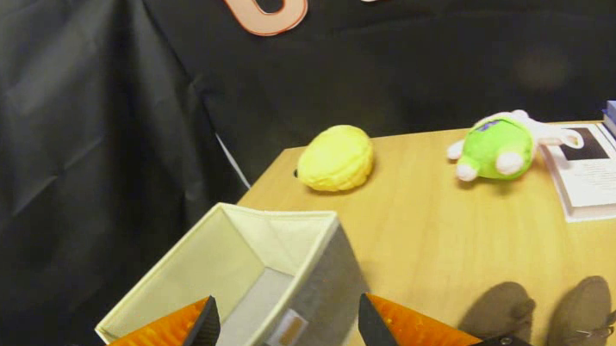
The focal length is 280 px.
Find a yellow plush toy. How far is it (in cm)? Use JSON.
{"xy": [335, 158], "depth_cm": 52.9}
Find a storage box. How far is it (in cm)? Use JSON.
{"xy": [243, 293], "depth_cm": 40.2}
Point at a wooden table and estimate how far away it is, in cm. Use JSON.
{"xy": [451, 241], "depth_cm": 34.7}
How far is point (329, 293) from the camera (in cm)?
25.0
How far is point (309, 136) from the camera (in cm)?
94.4
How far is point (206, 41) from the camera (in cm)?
87.0
